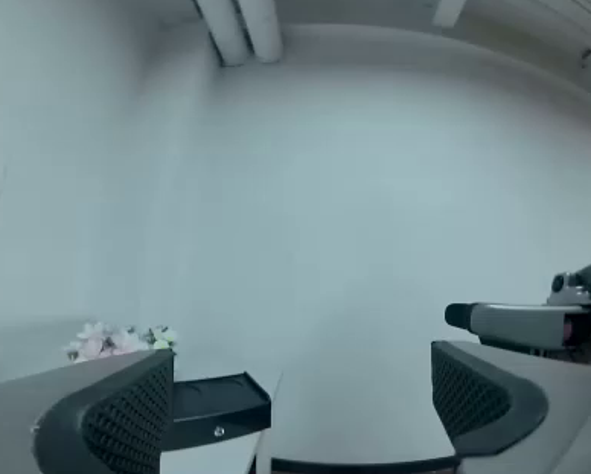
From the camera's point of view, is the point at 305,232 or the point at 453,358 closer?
the point at 453,358

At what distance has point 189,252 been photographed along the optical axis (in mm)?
1123

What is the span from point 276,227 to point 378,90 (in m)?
0.92

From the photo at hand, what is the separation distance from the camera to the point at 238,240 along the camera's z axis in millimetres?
1093

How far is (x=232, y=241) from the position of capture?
109.8 cm

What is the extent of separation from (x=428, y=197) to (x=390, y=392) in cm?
93.6

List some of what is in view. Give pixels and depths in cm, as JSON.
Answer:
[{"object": "box", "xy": [218, 404], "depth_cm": 39.7}]

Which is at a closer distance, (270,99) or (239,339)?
(239,339)

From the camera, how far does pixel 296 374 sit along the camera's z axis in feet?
3.25

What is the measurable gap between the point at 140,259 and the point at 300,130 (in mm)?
993

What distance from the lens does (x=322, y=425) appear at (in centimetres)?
94.0

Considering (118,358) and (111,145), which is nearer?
(118,358)

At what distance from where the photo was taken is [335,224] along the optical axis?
103.4 cm

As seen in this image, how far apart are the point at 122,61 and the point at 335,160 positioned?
1.29 metres

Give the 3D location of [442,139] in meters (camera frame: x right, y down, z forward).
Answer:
(0.750, -0.493, 0.995)

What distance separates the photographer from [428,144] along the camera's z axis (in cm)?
100.4

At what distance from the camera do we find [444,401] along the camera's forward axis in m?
0.09

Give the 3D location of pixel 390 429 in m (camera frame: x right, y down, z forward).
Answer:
(0.460, 0.943, 0.893)
